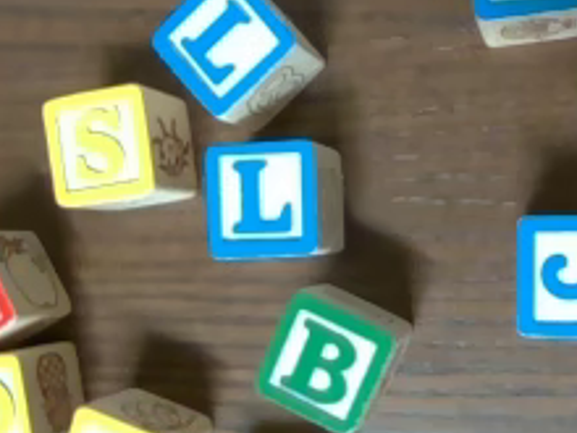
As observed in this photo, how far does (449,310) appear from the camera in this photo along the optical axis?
9.51 inches

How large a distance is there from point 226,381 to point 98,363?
0.141 ft

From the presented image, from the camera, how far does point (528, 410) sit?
0.234m

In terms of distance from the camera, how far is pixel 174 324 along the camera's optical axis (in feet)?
0.878

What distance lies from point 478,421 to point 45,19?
0.597 ft

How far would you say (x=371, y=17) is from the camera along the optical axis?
251mm

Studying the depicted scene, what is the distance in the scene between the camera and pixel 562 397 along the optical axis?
0.231 m

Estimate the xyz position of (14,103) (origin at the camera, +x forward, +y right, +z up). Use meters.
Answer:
(0.286, -0.085, 0.035)

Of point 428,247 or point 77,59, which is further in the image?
point 77,59

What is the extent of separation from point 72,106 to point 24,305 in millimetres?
59

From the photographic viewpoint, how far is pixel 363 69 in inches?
9.90

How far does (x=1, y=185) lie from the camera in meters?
0.287

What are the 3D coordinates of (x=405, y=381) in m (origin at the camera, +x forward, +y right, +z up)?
(0.245, 0.034, -0.048)

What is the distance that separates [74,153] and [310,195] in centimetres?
6.9

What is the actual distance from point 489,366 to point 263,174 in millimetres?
84

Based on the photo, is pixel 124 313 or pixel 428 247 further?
pixel 124 313

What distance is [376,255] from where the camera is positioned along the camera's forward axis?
0.249 metres

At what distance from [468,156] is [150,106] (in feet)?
0.293

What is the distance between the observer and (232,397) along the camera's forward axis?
26.1 centimetres

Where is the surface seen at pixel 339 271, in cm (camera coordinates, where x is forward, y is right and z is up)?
(25.2, 1.6, -1.6)

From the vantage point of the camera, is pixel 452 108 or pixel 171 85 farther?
pixel 171 85
